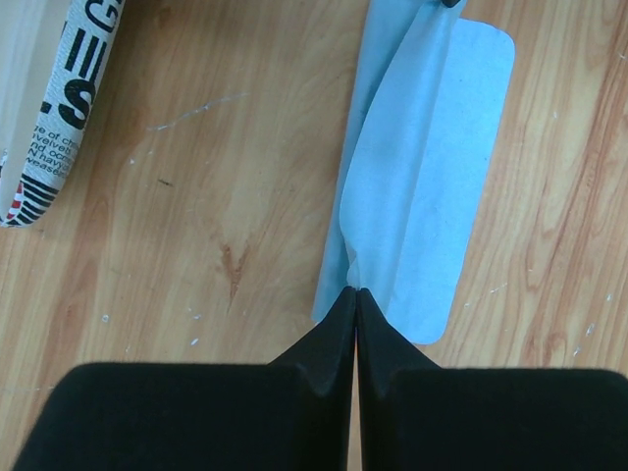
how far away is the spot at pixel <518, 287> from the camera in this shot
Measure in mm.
177 millimetres
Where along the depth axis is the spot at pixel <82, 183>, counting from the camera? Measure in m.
0.193 metres
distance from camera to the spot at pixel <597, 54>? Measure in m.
0.173 metres
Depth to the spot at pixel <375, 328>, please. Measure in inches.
4.0 inches
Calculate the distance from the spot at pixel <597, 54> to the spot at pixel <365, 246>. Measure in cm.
13.2 centimetres
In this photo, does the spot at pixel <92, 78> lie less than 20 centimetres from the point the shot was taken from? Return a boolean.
true
